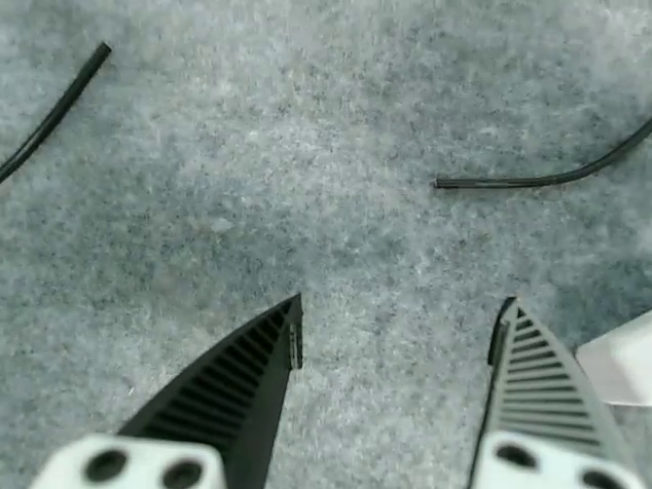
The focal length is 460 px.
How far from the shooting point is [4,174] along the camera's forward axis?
0.585 ft

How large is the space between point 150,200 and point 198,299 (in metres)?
0.042

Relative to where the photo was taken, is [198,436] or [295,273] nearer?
[198,436]

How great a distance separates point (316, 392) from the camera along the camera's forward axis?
0.543 feet

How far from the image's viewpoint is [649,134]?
0.170m

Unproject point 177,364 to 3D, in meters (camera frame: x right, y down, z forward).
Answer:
(-0.054, 0.044, 0.169)

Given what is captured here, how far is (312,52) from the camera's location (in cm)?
17.9

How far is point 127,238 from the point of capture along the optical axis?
0.573 feet

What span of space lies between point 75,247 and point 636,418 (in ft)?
0.693

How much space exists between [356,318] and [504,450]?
95 millimetres

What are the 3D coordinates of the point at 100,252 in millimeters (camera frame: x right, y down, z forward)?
(-84, 3, 175)

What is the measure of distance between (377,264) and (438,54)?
0.273ft

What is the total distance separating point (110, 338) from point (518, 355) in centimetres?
14.0

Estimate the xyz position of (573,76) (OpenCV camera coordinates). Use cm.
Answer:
(9.3, -6.3, 17.4)

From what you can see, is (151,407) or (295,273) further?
(295,273)

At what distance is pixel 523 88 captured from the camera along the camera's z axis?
175 millimetres

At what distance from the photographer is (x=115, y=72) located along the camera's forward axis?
0.595 feet

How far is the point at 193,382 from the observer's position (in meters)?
0.094

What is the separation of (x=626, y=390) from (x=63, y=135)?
0.213m

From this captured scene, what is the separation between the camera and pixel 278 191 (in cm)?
17.4

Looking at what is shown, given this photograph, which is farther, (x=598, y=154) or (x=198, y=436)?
(x=598, y=154)
